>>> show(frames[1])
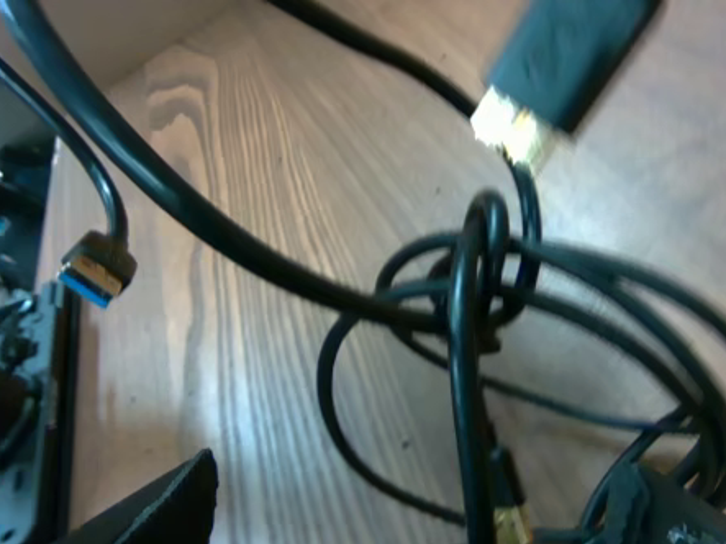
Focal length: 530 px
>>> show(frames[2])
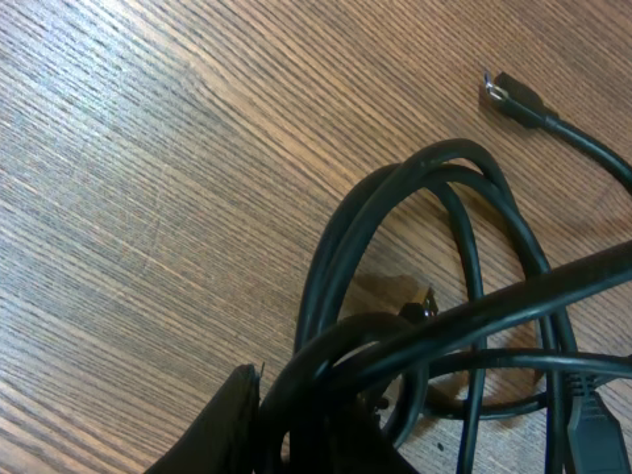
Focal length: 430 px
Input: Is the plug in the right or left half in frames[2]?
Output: Right
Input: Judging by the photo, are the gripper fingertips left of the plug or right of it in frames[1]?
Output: Left
